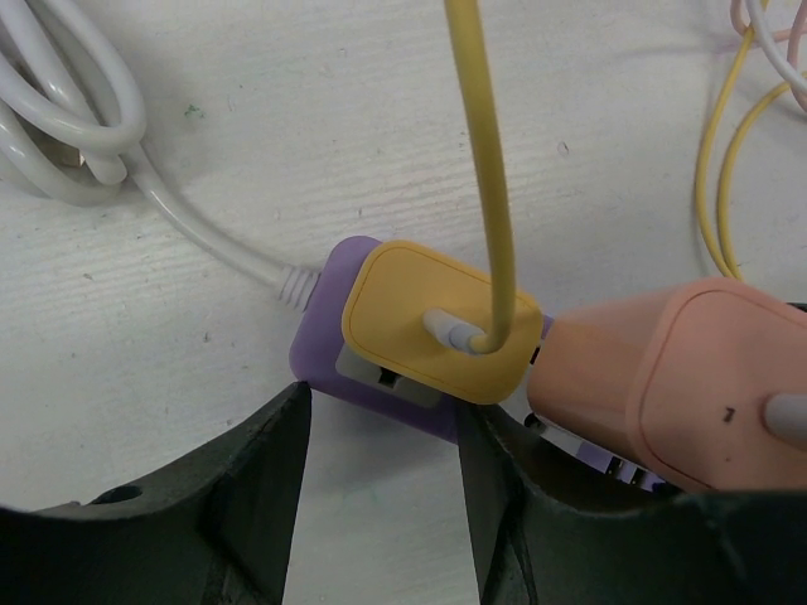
(1) Would a robot that believes the pink charger located at (682, 378) is further left than the yellow plug located at (407, 280) in this view be mistaken?
Solution: yes
(2) Held up as a printed transparency and seen from its printed side, which side of the yellow plug located at (407, 280) would the pink charger located at (682, 378) be on, right or left?
Solution: right
